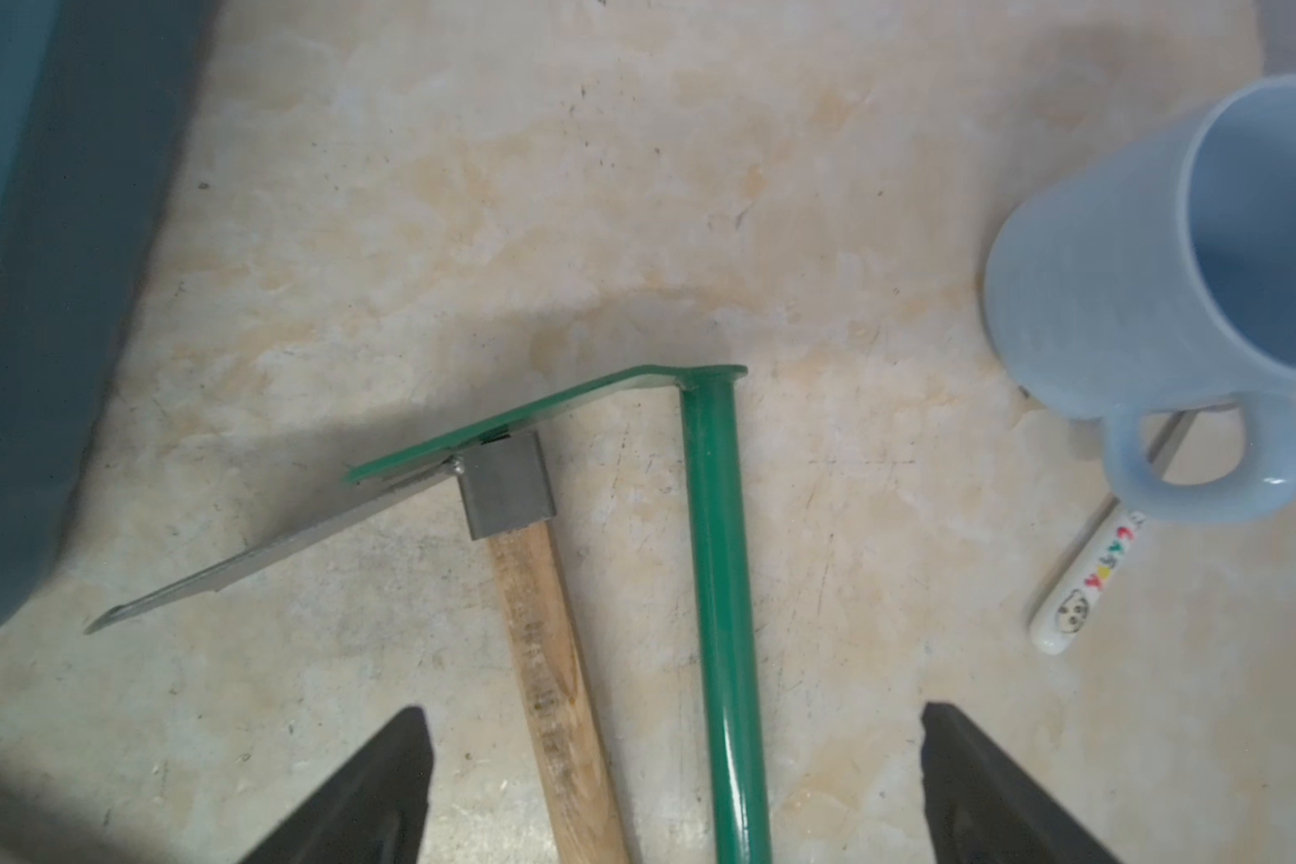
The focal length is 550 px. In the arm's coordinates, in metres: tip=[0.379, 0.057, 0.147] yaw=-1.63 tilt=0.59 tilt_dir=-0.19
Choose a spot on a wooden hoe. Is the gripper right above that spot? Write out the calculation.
Wooden hoe: at (537, 619)
Where the gripper would land: (656, 576)
Gap right in the picture ≈ -0.042 m
Gap up in the picture ≈ -0.008 m
Picture right, in the arm's axes = (cos(yaw), sin(yaw)) = (cos(-1.63), sin(-1.63)) = (-0.059, -0.998)
Picture up, in the arm's axes = (-sin(yaw), cos(yaw)) = (0.998, -0.059)
Move = gap right × picture right + gap up × picture up = -0.042 × (-0.059, -0.998) + (-0.008) × (0.998, -0.059) = (-0.006, 0.042) m
New position = tip + move = (0.379, 0.057) + (-0.006, 0.042) = (0.373, 0.099) m
Length of the move = √((-0.006)² + 0.042²) = 0.042 m
Lined up (within 0.02 m)? 0.042 ≥ 0.02, so no
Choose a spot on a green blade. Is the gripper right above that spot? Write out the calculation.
Green blade: at (541, 412)
Where the gripper would land: (656, 576)
Gap right in the picture ≈ -0.044 m
Gap up in the picture ≈ 0.059 m
Picture right, in the arm's axes = (cos(yaw), sin(yaw)) = (cos(-1.63), sin(-1.63)) = (-0.059, -0.998)
Picture up, in the arm's axes = (-sin(yaw), cos(yaw)) = (0.998, -0.059)
Move = gap right × picture right + gap up × picture up = -0.044 × (-0.059, -0.998) + 0.059 × (0.998, -0.059) = (0.061, 0.040) m
New position = tip + move = (0.379, 0.057) + (0.061, 0.040) = (0.440, 0.097) m
Length of the move = √(0.061² + 0.040²) = 0.073 m
Lined up (within 0.02 m)? 0.073 ≥ 0.02, so no
